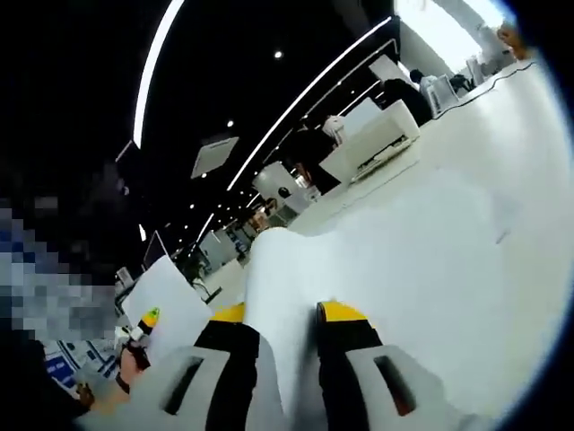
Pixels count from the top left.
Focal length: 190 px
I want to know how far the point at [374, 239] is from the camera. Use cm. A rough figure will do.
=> 20 cm
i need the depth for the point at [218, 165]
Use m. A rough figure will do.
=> 3.79 m
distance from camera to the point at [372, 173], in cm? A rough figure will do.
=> 59 cm
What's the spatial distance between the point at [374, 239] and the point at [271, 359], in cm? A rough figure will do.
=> 18 cm
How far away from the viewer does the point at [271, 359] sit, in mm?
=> 66 mm
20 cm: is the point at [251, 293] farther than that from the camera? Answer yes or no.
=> No
